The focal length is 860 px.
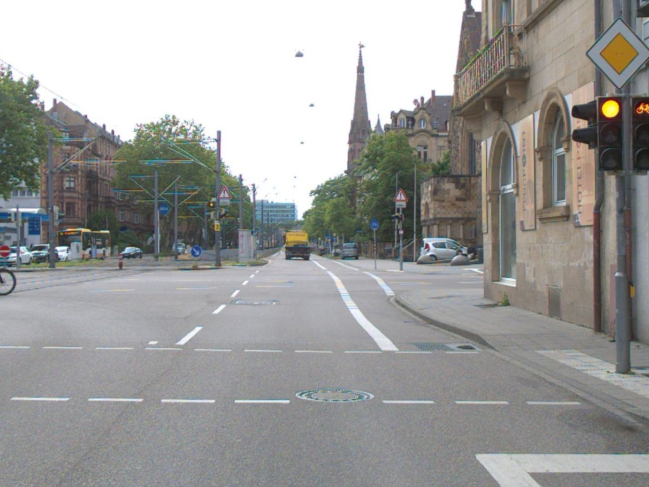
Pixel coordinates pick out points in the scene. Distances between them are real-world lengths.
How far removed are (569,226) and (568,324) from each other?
1.76 metres

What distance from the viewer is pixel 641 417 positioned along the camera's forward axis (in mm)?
7556

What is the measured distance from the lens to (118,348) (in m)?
12.0

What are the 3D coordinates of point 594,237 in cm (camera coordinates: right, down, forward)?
(437, -9, 1408)

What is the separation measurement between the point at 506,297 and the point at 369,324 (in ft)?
14.1

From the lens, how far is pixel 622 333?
42.3ft

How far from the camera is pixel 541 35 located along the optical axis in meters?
16.9

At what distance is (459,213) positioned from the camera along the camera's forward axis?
72.4m

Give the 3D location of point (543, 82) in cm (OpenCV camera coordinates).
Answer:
(422, -296, 1667)

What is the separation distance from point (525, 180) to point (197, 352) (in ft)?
29.7

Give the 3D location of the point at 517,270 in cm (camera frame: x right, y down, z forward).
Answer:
(417, 55, 1869)

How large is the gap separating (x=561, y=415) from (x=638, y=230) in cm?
595

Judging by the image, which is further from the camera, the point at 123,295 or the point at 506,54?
the point at 123,295

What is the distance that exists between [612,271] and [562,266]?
2.55 meters

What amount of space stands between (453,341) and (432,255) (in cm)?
5118

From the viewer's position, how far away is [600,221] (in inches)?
536

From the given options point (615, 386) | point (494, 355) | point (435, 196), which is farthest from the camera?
point (435, 196)

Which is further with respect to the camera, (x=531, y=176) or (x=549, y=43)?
(x=531, y=176)

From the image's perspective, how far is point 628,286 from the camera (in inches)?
504

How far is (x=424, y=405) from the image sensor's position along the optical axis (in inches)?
312

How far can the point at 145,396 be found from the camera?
8264 millimetres

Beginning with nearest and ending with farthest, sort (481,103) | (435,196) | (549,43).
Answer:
(549,43), (481,103), (435,196)
